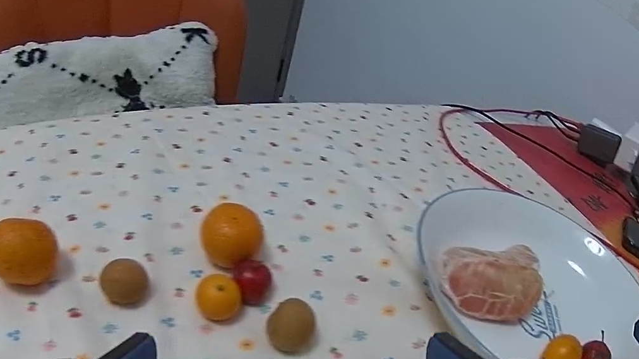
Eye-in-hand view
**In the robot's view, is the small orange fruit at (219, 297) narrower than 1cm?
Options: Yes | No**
No

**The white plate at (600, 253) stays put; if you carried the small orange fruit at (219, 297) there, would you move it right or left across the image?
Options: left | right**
right

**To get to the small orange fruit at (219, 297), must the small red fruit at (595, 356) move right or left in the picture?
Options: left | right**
left

